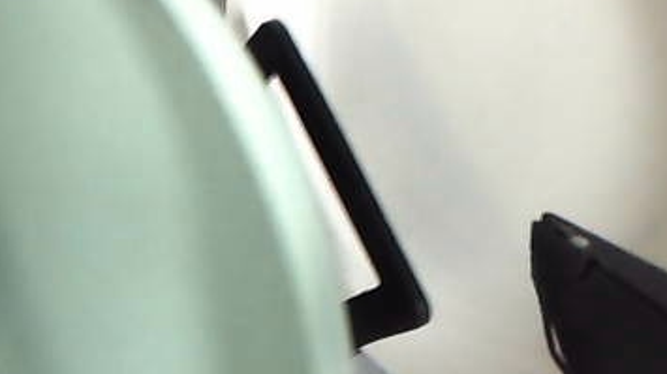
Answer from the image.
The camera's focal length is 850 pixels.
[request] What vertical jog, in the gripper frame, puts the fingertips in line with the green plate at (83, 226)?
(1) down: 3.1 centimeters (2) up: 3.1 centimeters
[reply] 1
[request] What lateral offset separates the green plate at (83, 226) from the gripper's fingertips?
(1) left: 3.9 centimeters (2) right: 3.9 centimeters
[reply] 1
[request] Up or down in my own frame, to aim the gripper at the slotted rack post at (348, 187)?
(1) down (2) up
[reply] 1
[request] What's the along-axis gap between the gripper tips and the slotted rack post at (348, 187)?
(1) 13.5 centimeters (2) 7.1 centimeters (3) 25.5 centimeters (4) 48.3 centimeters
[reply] 1
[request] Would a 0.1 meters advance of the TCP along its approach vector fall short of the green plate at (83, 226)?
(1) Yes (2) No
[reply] 2
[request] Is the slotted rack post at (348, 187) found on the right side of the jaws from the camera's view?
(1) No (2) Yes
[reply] 2
